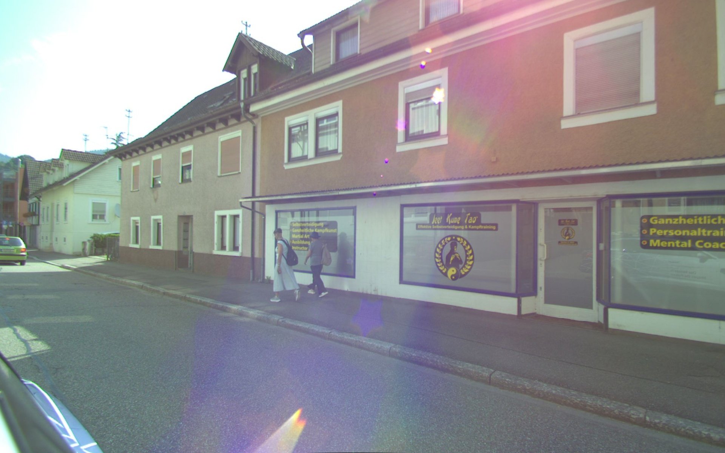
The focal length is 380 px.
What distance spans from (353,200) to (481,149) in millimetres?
3280

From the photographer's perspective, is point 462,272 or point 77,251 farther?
point 77,251

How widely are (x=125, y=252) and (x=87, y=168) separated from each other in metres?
12.8

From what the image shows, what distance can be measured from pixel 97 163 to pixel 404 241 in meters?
30.2

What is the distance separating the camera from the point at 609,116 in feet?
19.2

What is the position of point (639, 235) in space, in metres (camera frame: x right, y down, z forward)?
(4.20, 0.15, 5.61)

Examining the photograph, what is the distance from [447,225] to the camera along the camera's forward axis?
24.9ft

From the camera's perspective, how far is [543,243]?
6.92 meters

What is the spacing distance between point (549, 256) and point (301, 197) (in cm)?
552

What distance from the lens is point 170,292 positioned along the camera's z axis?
410 inches

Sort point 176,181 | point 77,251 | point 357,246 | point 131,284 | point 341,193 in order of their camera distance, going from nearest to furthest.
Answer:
point 341,193 < point 357,246 < point 131,284 < point 176,181 < point 77,251

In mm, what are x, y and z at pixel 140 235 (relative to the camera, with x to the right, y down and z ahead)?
(-10323, 486, 17997)

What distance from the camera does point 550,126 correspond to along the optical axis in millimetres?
6455

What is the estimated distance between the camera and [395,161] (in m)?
8.44

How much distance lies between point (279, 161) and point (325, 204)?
94.7 inches

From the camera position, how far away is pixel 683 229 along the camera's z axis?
529 centimetres

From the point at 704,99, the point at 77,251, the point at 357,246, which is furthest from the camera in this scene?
the point at 77,251

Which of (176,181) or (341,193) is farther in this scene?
(176,181)

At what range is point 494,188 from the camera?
699 centimetres

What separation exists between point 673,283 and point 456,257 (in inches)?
130

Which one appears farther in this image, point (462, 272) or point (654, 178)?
point (462, 272)

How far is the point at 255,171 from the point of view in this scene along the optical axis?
1193cm

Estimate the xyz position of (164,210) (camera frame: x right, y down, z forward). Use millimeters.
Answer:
(-8291, -637, 16270)
